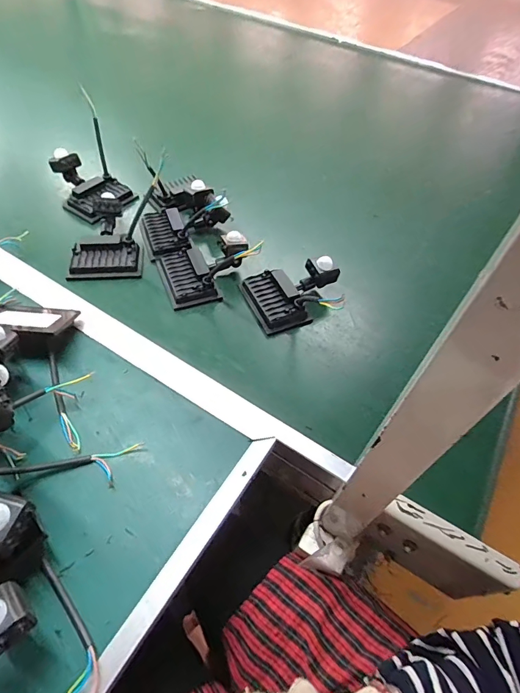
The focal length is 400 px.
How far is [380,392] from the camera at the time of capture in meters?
0.514

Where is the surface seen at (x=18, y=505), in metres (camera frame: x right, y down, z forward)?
(-0.196, 0.129, 0.324)

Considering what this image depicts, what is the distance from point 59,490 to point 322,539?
0.296 metres

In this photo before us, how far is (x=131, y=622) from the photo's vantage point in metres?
0.341

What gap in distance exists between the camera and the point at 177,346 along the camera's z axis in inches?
20.77

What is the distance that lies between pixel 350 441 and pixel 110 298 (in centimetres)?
38.3

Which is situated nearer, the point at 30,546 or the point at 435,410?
the point at 30,546

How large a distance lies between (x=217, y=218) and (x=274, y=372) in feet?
0.931

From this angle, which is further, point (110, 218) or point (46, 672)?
point (110, 218)

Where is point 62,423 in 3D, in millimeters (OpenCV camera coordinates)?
(-218, 85, 442)

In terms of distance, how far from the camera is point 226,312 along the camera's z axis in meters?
0.584

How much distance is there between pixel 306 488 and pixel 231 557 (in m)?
0.134

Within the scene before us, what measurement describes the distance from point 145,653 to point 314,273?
51.4cm

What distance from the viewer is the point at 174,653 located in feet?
1.538

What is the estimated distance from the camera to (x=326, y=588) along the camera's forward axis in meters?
0.451

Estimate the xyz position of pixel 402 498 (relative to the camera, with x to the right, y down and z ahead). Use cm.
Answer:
(15.2, 16.3, 42.7)

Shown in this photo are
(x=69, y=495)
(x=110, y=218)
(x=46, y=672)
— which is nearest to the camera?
(x=46, y=672)

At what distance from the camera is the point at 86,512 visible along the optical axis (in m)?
0.391

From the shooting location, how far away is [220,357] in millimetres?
532

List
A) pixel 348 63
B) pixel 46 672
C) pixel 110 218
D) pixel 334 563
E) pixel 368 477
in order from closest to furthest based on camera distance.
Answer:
pixel 46 672, pixel 334 563, pixel 368 477, pixel 110 218, pixel 348 63

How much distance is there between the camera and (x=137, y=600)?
1.148 feet

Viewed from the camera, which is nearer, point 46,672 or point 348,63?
point 46,672

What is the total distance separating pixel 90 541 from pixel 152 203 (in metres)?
0.539
